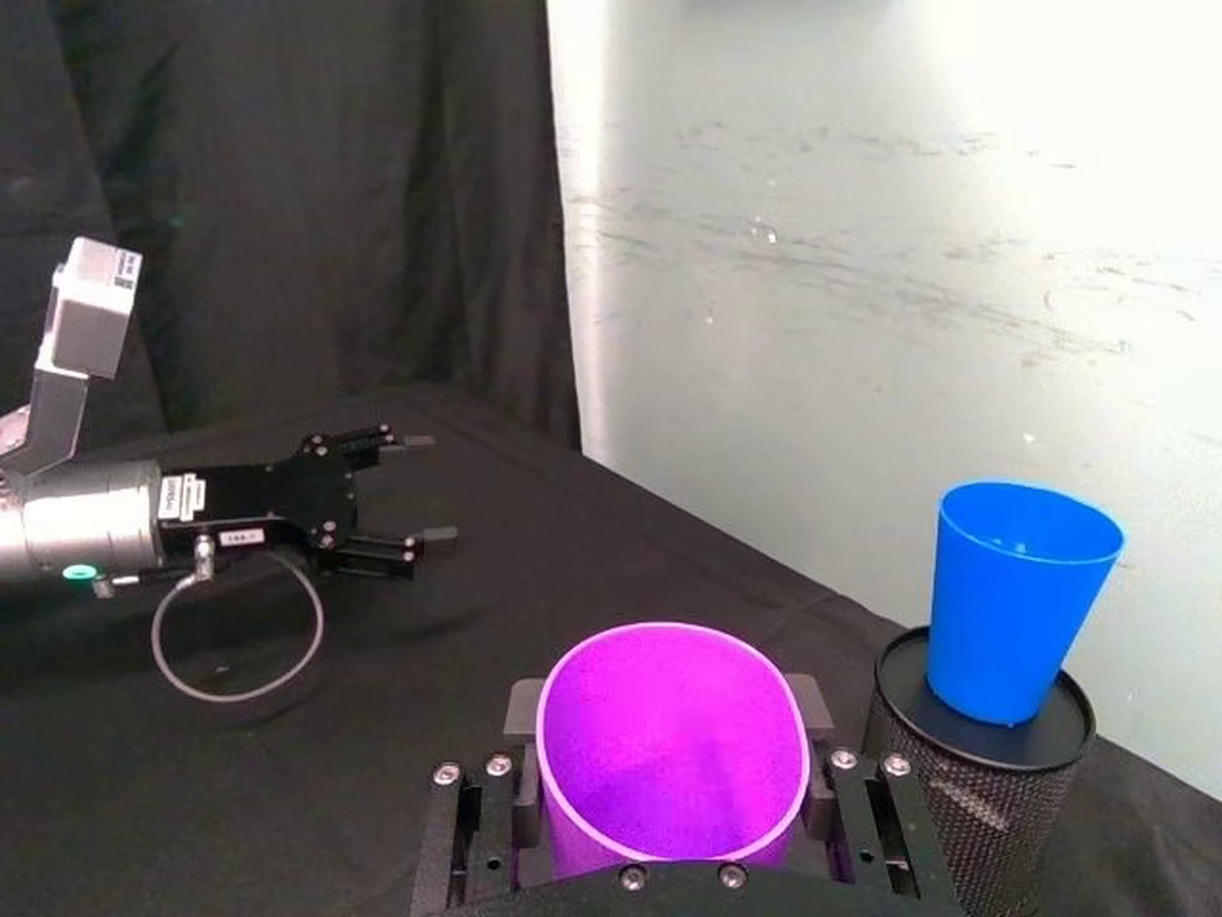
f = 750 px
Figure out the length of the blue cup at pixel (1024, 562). Around 95 mm, longest side.
